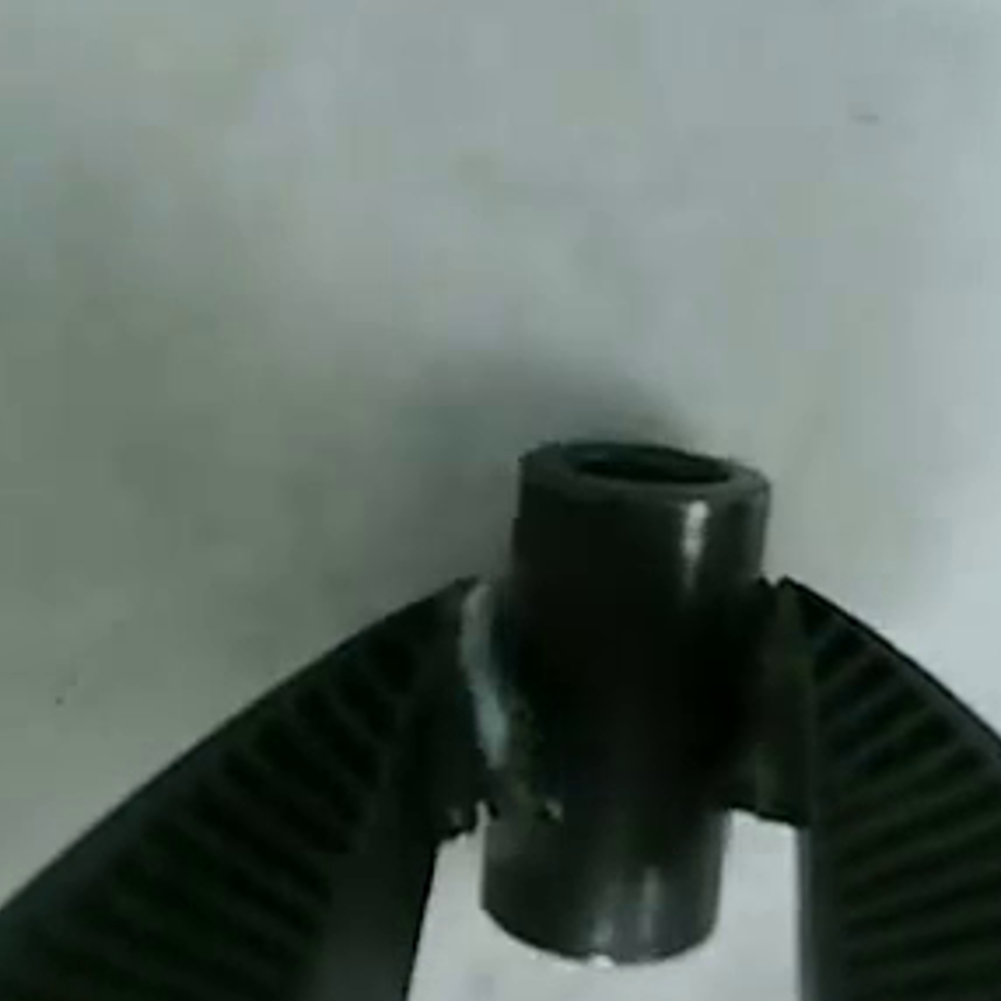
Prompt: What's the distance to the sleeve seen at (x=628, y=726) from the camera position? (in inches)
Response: 4.9 in

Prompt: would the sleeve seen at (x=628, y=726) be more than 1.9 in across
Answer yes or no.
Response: no

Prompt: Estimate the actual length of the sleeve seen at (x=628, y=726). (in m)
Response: 0.043 m

